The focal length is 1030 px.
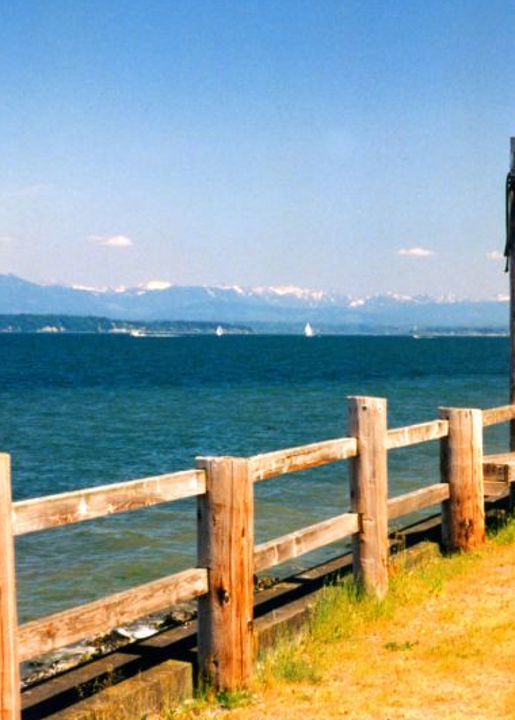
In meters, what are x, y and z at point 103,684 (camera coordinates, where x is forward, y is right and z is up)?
(5.73, -0.85, -1.80)

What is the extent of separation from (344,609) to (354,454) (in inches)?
44.2

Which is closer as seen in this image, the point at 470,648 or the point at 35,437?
the point at 470,648

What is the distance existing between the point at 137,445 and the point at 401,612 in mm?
26357

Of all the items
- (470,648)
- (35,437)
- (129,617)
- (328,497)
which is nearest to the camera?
(129,617)

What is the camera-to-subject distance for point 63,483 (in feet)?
82.6

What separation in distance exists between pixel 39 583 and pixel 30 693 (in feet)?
24.7

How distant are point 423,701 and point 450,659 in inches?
30.6

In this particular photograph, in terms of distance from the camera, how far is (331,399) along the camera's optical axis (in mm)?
56960

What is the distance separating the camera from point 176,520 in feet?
57.0

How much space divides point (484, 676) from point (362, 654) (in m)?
0.90

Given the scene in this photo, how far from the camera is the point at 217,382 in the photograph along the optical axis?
78191 mm

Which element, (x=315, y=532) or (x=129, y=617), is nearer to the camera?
(x=129, y=617)

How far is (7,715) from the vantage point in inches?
178

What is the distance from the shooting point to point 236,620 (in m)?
6.11

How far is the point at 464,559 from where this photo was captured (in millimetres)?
8982

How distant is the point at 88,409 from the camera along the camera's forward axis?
167 feet

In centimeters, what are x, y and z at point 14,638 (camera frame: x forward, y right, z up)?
(455, -107, -122)

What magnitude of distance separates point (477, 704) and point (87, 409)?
46.0 m

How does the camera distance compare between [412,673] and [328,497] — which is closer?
[412,673]

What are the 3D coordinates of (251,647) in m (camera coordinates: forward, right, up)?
(6.28, -0.04, -1.75)

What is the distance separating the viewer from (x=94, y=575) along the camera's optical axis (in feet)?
44.1

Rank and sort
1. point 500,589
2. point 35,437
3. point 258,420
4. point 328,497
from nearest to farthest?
point 500,589 < point 328,497 < point 35,437 < point 258,420
